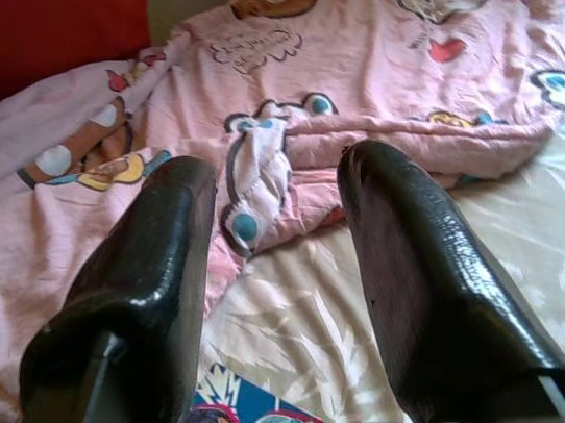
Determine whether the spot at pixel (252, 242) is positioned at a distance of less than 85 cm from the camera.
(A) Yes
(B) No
A
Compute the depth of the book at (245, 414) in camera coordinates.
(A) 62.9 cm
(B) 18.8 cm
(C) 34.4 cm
C
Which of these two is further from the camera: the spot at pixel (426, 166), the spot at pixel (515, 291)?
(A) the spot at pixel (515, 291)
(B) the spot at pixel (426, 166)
B
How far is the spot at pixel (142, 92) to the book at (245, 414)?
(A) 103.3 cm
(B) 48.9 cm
B
